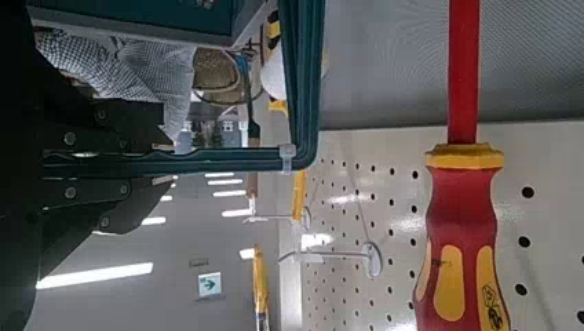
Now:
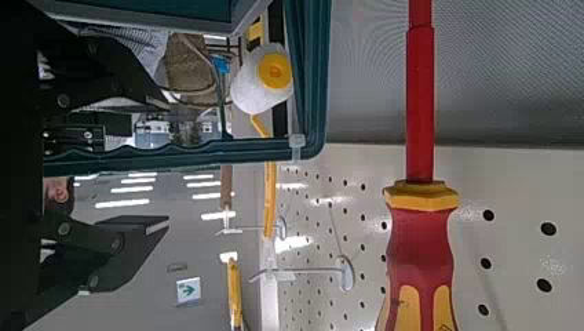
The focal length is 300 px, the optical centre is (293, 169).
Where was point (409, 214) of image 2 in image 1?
[452, 173]
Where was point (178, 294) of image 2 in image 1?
[199, 288]
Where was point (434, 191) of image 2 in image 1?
[478, 149]
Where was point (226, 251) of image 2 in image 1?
[245, 248]
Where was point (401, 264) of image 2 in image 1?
[443, 223]
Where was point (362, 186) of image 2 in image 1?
[391, 171]
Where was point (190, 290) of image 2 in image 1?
[211, 284]
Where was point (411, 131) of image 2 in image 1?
[453, 92]
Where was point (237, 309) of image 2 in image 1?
[262, 296]
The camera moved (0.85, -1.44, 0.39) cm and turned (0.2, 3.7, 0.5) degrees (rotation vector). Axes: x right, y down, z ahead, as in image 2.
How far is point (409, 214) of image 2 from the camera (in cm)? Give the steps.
In image 1: (452, 173)
Lens distortion: small
With the camera's turn undone = (452, 173) rotated by (-0.2, -3.7, -0.5) degrees = (428, 173)
Shift in y = 173 - 214 = -41 px
Pixels from centre = 173 - 169 = 4 px
Depth = (focal length * move down - pixels from centre * move ahead) / shift = (300 * (-1.44) - 4 * 0.39) / (-41) = (-432 - 1.56) / (-41) = -433.56 / (-41) = 10.6 cm
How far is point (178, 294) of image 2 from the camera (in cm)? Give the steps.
In image 1: (199, 288)
Lens distortion: small
With the camera's turn undone = (199, 288) rotated by (-0.2, -3.7, -0.5) degrees = (178, 293)
Shift in y = 293 - 294 = -1 px, too small to triangulate
Depth by eye ~ 291.7 cm
